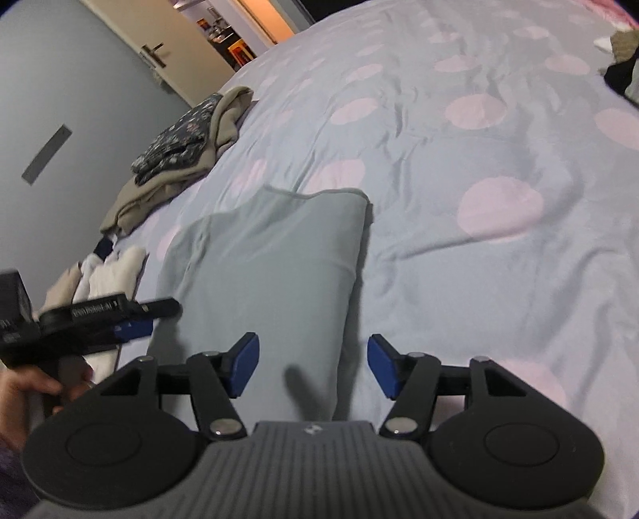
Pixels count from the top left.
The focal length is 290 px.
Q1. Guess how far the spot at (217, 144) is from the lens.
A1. Close to 53.7 cm.

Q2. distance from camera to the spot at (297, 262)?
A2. Estimated at 22.8 cm.

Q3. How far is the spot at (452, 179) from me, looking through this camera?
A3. Roughly 22.2 cm from the viewpoint.

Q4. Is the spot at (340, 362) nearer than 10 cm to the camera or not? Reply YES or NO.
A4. NO.

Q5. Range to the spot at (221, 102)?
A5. Maybe 57.2 cm.

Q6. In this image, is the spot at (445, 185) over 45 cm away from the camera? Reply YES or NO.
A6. NO.

